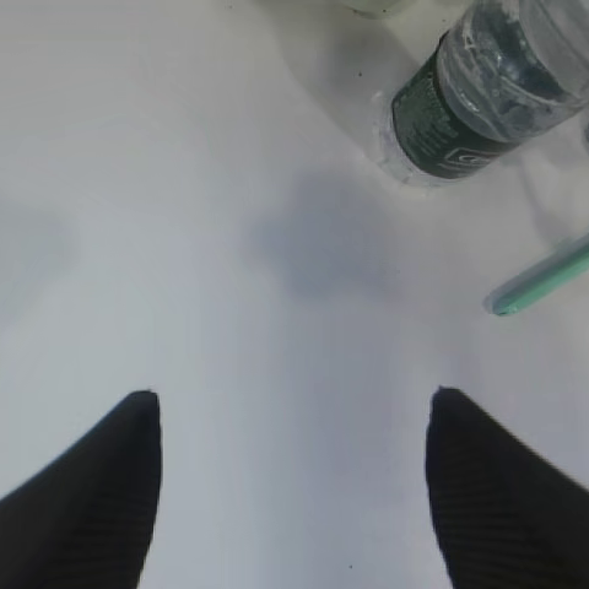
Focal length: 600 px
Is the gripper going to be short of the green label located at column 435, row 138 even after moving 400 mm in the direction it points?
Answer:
No.
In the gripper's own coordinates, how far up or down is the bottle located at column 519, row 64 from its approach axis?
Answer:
Up by 65 mm.
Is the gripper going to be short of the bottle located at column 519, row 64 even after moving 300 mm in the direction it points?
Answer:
No.
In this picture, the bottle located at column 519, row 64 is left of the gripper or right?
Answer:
right
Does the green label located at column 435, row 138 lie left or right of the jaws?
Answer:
right
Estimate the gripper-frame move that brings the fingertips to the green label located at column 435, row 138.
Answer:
Right by 65 mm; up by 32 mm; forward by 179 mm.
